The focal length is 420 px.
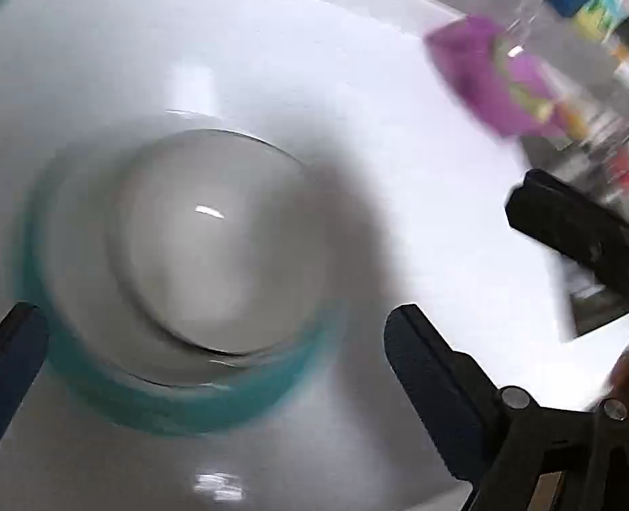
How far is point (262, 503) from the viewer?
0.254 m

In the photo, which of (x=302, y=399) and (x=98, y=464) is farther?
(x=302, y=399)

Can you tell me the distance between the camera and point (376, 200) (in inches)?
15.02

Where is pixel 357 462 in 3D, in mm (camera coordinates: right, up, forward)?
(41, -161, 297)

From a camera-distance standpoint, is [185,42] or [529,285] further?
[529,285]

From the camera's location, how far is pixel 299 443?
0.279 meters

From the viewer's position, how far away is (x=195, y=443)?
24.4 centimetres

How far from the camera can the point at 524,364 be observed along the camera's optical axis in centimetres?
42.9

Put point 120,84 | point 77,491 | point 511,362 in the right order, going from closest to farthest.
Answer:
point 77,491 → point 120,84 → point 511,362

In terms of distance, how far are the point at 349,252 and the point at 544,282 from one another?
0.321m

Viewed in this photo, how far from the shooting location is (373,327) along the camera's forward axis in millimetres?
338

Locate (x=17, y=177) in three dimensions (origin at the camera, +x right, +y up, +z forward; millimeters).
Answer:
(-202, 49, 230)

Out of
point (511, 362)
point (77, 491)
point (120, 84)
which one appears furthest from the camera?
point (511, 362)

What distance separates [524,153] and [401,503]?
1.673ft

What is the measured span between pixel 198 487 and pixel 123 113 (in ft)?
0.920

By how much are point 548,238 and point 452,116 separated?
1.275 feet

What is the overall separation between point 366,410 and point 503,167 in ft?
1.266

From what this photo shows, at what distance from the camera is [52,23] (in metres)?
0.271

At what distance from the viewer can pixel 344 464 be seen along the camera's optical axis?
291 millimetres

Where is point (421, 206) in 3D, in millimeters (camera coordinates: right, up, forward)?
(109, 46, 411)

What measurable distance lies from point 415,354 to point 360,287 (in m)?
0.239

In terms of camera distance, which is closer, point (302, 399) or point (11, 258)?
point (11, 258)

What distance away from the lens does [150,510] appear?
0.216 meters
